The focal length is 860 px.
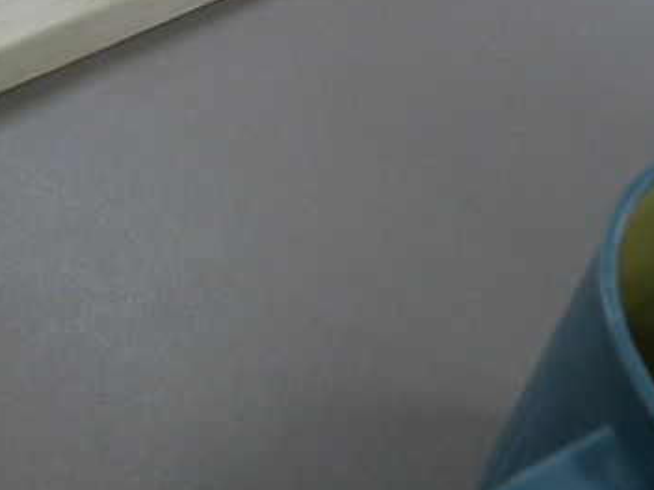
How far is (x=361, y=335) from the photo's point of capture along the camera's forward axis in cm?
23.3

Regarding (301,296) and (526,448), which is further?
(301,296)

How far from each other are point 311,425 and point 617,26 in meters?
0.22

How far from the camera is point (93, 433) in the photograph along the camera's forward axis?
0.20 meters

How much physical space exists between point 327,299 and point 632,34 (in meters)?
0.19

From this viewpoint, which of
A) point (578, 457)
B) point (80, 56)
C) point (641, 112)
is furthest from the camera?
point (641, 112)

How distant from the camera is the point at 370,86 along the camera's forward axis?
0.990 feet

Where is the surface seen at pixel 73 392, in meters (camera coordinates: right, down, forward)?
(-0.062, 0.036, 0.211)

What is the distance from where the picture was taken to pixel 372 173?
0.898 feet

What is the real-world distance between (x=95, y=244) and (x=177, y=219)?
24 mm

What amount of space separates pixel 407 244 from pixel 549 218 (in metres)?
0.05

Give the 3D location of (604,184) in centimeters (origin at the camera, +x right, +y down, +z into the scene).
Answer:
(9.1, -2.0, 28.4)

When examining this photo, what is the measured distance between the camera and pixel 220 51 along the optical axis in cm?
30.3

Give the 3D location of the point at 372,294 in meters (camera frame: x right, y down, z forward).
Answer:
(0.013, 0.014, 0.242)

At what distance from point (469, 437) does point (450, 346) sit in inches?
1.07

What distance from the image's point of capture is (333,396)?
0.719 ft

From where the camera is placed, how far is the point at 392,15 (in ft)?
1.09

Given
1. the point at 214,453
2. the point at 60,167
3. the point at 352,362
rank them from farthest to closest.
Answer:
the point at 60,167, the point at 352,362, the point at 214,453

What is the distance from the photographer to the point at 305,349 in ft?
0.75

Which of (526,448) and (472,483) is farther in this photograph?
(472,483)

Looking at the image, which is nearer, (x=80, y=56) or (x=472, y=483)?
(x=472, y=483)

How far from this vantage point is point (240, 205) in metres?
0.26

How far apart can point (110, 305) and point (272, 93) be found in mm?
100
